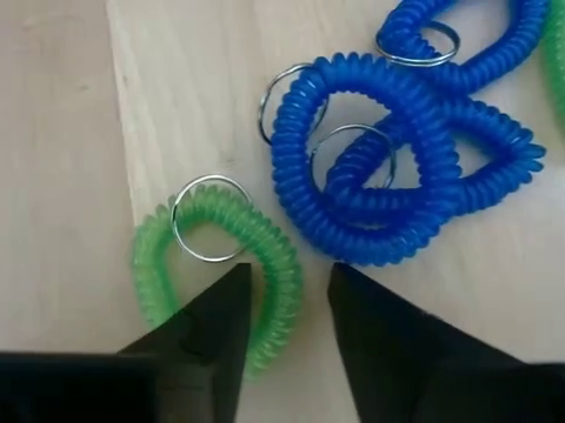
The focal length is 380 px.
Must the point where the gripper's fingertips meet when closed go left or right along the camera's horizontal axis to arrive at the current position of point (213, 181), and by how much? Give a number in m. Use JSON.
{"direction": "left", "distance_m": 0.022}

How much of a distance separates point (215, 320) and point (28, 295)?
0.072 metres

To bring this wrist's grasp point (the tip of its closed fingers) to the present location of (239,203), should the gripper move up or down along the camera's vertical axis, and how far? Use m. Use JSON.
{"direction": "up", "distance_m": 0.022}

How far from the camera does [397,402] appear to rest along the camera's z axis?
0.067 meters

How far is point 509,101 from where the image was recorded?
120mm

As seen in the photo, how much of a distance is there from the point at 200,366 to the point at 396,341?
0.118 feet

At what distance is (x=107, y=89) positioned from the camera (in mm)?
113

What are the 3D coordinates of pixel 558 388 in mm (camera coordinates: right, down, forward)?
(26, 17, 38)

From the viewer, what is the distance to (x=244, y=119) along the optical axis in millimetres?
113

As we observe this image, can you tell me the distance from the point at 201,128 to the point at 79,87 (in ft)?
0.135

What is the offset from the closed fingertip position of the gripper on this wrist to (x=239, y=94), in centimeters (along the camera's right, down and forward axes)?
(-1.5, -5.5, 0.4)

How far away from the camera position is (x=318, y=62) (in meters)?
0.099

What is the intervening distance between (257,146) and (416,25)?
5.6cm

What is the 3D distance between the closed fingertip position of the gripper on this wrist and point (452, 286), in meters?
0.046

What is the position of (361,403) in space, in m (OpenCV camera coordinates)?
(0.017, 0.041, 0.082)

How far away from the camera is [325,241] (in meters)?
0.098

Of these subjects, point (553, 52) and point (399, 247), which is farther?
point (553, 52)

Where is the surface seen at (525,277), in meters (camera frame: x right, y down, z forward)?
(0.069, 0.019, 0.112)

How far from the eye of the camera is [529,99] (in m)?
0.121

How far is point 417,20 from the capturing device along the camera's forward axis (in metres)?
0.110

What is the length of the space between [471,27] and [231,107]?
7.9cm

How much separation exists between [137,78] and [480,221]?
11.1 centimetres

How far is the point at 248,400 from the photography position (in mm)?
102
